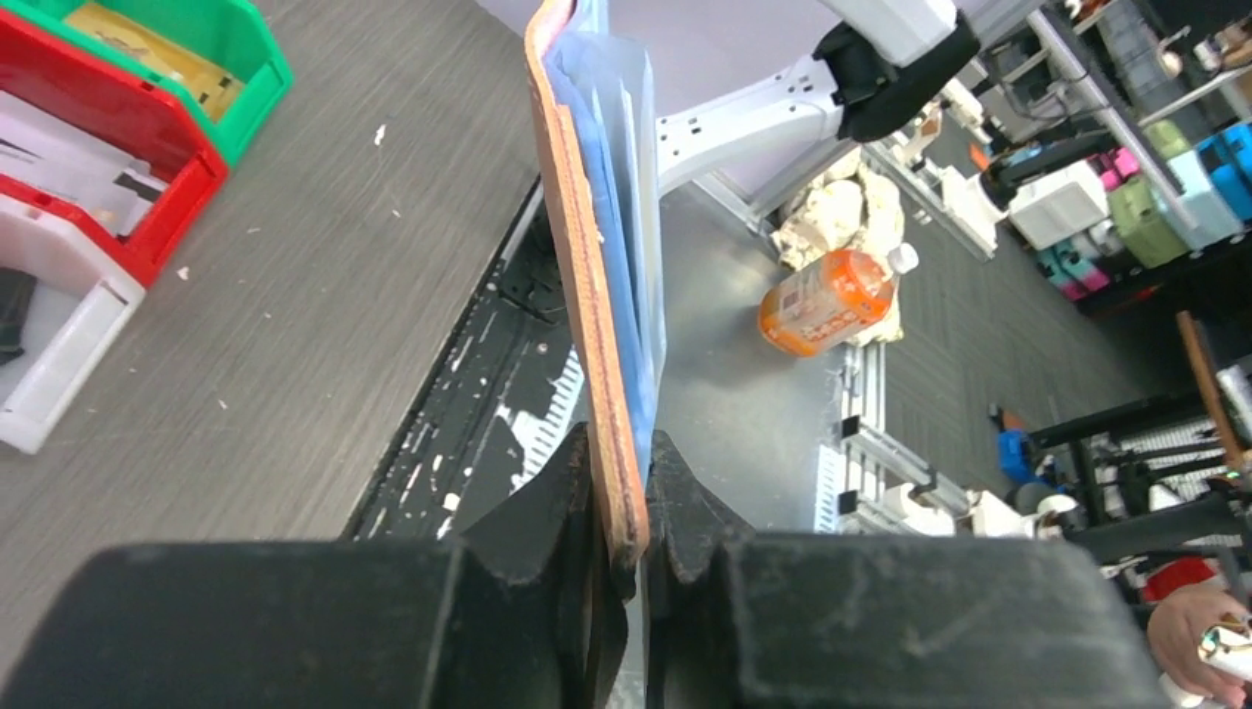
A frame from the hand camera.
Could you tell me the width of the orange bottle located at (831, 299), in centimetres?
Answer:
It's about 10 centimetres across.
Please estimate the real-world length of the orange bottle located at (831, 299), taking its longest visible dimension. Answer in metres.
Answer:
I'd put the orange bottle located at (831, 299) at 0.20 metres.
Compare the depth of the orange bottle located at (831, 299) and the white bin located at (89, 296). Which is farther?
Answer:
the orange bottle
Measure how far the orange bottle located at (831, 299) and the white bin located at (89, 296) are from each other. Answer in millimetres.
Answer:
Roughly 673 millimetres in a straight line.
